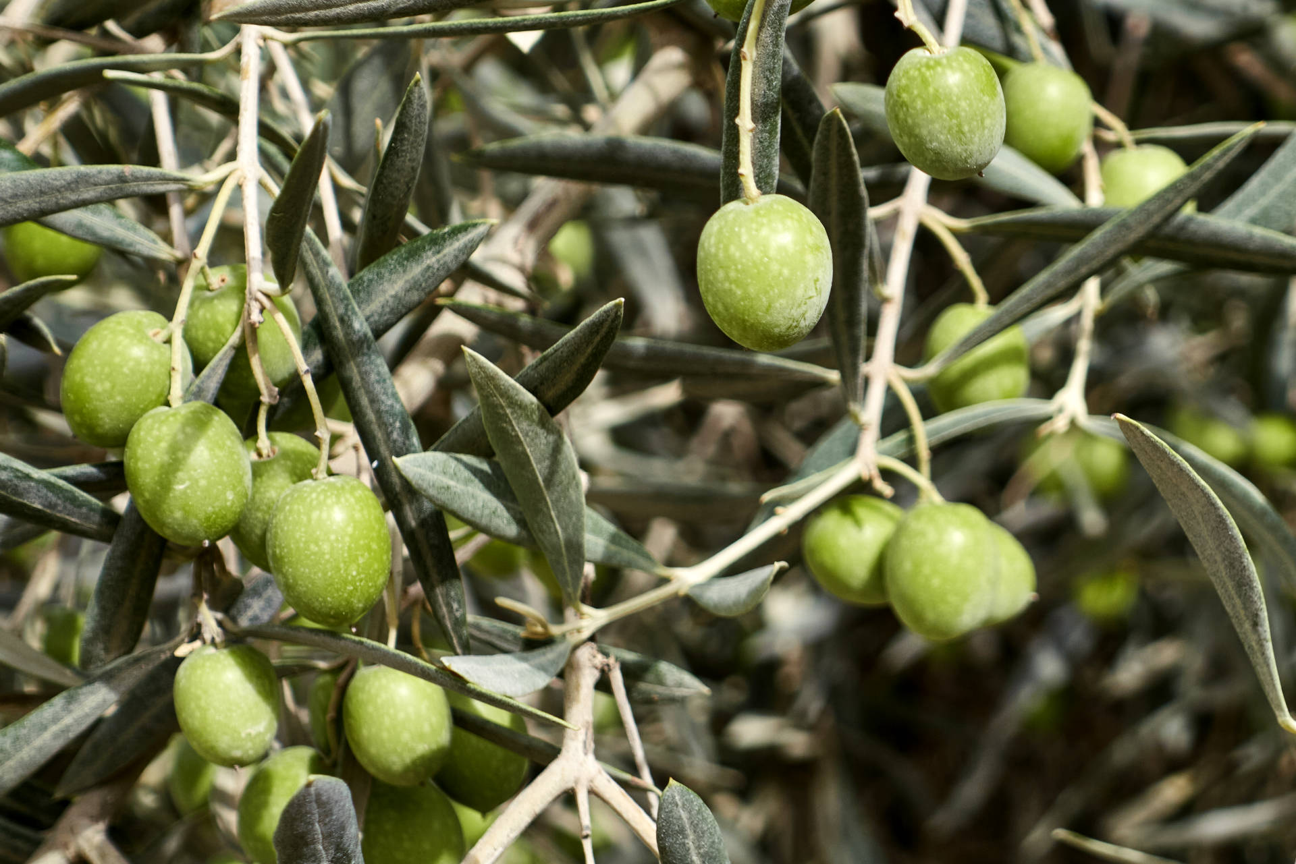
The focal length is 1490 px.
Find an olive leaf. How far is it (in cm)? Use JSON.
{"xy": [534, 469], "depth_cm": 22.7}
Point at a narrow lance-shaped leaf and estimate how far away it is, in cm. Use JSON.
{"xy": [388, 438], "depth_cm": 22.7}
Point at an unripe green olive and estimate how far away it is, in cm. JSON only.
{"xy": [765, 271], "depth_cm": 19.9}
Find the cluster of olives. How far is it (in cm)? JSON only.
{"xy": [919, 562], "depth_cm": 25.6}
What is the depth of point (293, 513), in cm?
21.0
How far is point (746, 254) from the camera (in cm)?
20.0
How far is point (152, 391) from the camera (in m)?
0.220
